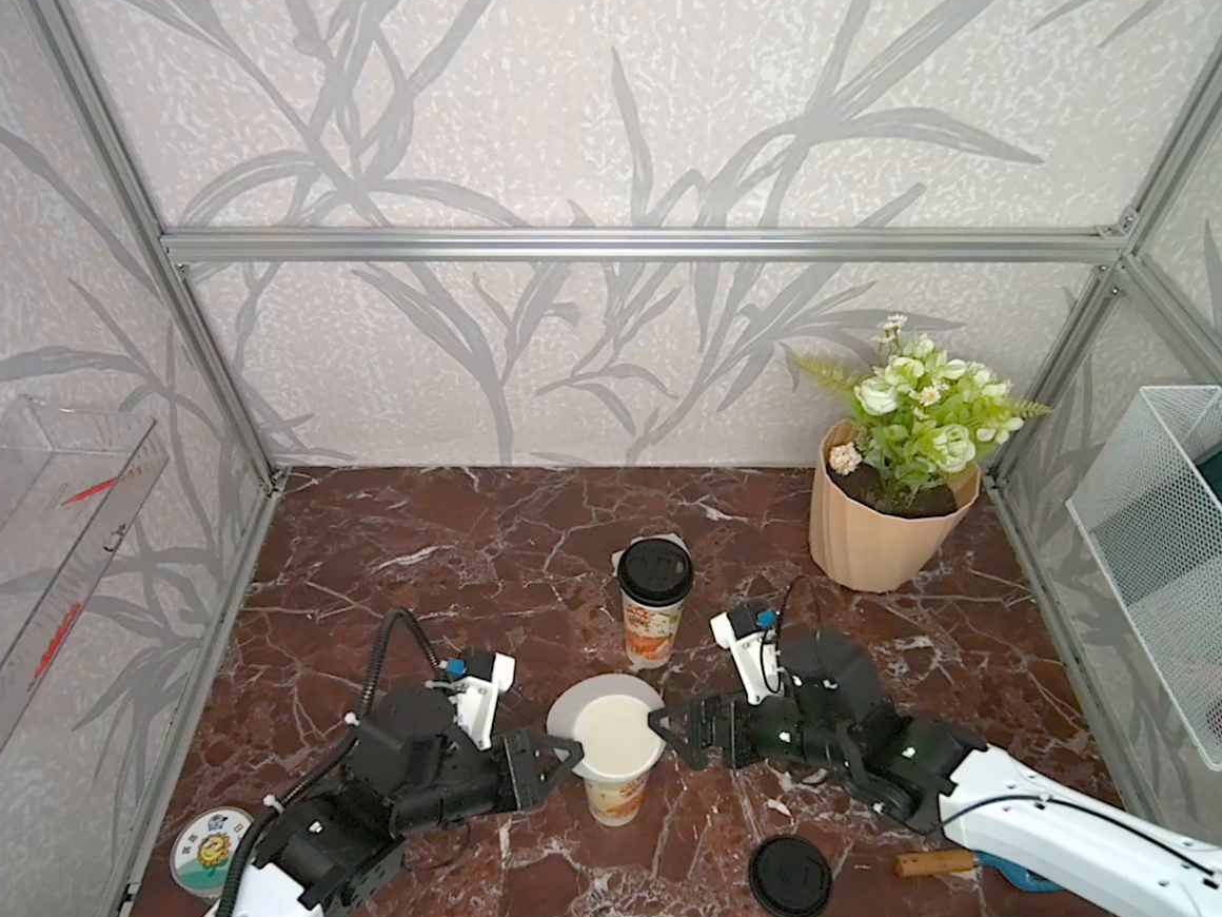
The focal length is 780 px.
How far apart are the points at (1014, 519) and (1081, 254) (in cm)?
42.1
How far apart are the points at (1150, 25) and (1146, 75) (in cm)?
5.1
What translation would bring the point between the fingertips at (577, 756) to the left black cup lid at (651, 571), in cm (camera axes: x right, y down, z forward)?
8.0, -17.1, 13.7
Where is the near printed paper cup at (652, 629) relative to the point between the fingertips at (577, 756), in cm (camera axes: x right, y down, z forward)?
8.4, -10.0, 17.5
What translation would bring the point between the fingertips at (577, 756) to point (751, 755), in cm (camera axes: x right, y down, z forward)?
16.1, -1.0, -3.1
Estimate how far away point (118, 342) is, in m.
0.92
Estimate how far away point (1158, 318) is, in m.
0.91
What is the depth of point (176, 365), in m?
1.03
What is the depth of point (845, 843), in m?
0.86
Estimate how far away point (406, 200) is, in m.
0.94
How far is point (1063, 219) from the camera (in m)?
0.96
